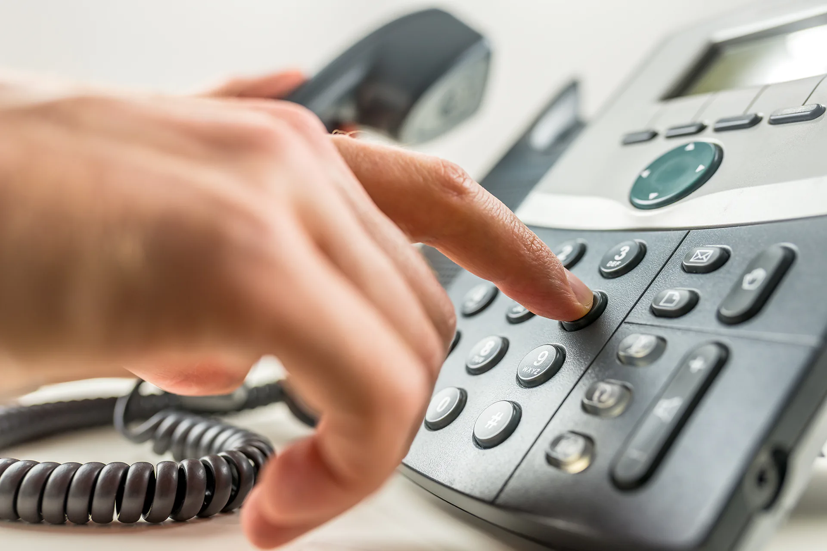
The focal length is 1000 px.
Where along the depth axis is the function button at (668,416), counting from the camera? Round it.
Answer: 9 inches.
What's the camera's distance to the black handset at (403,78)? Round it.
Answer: 21 inches.
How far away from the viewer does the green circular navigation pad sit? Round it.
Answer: 12 inches.
